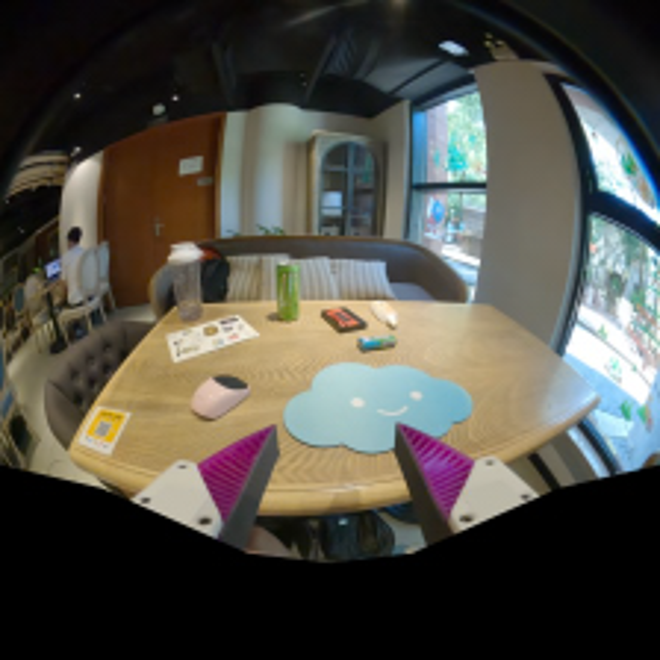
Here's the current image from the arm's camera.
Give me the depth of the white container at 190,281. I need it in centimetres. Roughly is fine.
61

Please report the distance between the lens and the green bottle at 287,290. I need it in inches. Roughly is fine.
25

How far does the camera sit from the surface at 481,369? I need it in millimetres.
488

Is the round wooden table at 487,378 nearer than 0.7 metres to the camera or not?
yes

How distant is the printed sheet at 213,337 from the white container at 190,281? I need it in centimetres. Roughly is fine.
18

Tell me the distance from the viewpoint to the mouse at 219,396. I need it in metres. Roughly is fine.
0.36

